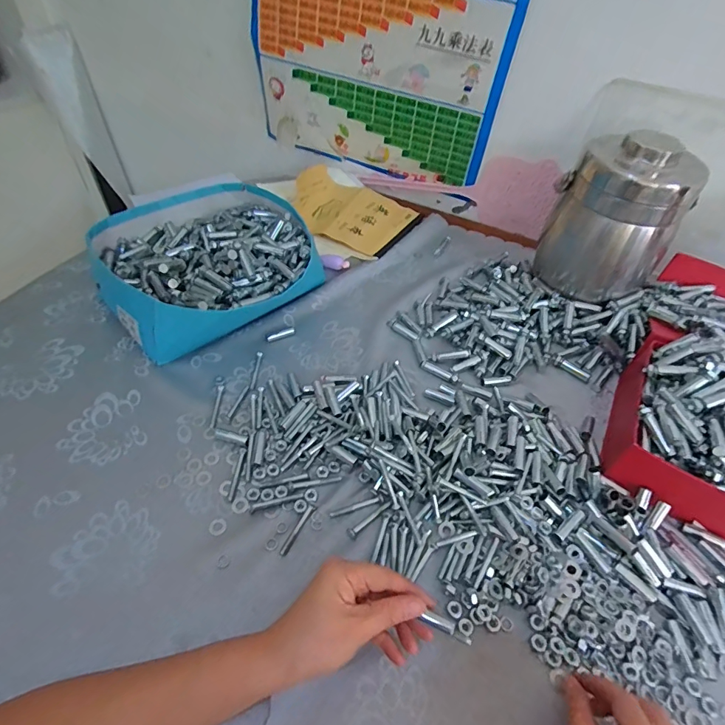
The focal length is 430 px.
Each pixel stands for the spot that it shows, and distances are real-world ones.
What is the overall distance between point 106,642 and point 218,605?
0.292 feet

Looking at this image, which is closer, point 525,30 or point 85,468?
point 85,468

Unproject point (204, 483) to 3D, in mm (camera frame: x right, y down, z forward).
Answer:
(-165, 127, 449)

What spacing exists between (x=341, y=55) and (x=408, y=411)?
2.111ft

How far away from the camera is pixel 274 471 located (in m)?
0.46

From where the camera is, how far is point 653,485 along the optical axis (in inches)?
17.18

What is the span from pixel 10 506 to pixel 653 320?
776mm

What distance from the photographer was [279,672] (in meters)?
0.30

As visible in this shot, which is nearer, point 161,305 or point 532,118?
point 161,305

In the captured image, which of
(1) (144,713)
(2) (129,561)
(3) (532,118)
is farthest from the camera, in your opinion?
(3) (532,118)

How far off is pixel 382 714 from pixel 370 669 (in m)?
0.03

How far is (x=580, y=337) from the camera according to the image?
617mm

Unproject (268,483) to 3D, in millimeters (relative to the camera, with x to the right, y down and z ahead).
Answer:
(-99, 126, 451)

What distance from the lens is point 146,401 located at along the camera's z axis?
0.52 meters

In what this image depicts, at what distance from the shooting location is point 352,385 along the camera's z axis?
518 millimetres

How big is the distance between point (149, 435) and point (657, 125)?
2.650 feet

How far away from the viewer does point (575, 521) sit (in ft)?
1.40

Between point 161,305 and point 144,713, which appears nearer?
point 144,713

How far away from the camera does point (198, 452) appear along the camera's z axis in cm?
47.1

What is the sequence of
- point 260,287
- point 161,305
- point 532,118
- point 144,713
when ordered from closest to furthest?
point 144,713 < point 161,305 < point 260,287 < point 532,118

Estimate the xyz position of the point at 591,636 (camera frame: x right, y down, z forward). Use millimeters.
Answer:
(196, 234, 368)

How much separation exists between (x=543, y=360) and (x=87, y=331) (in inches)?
24.46

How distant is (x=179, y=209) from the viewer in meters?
0.66
